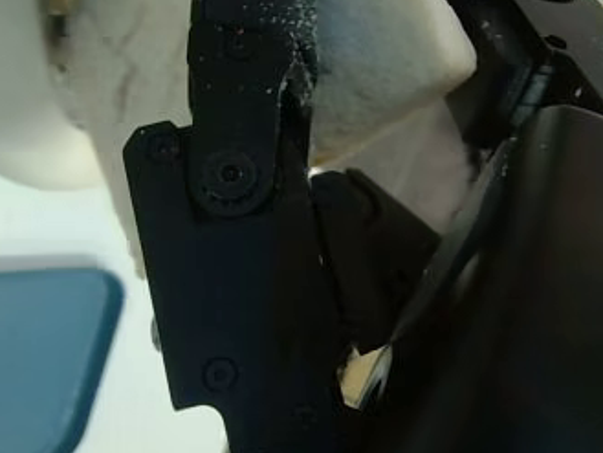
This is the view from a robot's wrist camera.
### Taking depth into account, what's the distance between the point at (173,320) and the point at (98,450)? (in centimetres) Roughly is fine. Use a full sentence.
The distance separating the point at (173,320) and the point at (98,450) is roughly 47 cm.

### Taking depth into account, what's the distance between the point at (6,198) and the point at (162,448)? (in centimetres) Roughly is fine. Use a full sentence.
The distance separating the point at (6,198) and the point at (162,448) is roughly 34 cm.

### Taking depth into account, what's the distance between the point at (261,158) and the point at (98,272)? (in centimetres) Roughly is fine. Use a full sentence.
The distance separating the point at (261,158) and the point at (98,272) is roughly 36 cm.

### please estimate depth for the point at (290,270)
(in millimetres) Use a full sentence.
The distance between the lens and the point at (290,270) is 77 mm.

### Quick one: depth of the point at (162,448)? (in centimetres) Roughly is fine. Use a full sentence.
The point at (162,448) is at a depth of 57 cm.

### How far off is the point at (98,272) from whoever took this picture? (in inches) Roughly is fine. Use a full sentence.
The distance between the lens and the point at (98,272) is 16 in.

